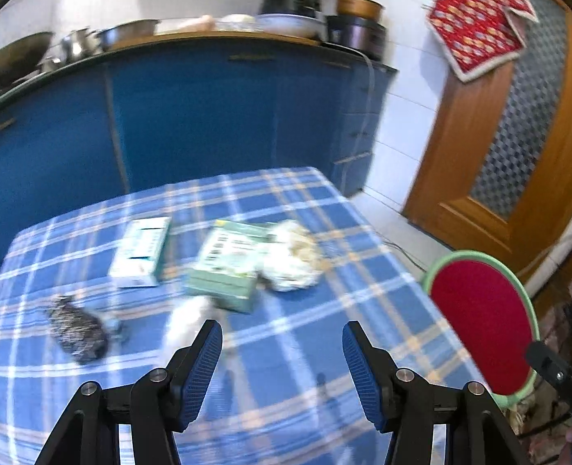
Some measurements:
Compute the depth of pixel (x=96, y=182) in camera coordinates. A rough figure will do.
Its depth is about 429 mm.

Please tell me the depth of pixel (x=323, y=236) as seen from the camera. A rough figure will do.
Approximately 292 mm.

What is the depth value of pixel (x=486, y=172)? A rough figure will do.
It's about 886 mm away.

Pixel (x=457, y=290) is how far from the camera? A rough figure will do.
About 358 mm from the camera.

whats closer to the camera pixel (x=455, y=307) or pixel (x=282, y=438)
The closer one is pixel (x=282, y=438).

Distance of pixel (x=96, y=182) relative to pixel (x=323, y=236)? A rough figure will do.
I get 489 mm.

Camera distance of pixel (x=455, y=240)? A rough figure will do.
Pixel (x=455, y=240) sits about 1114 mm away.

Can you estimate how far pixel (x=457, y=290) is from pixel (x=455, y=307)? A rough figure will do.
Best guess: 50 mm.

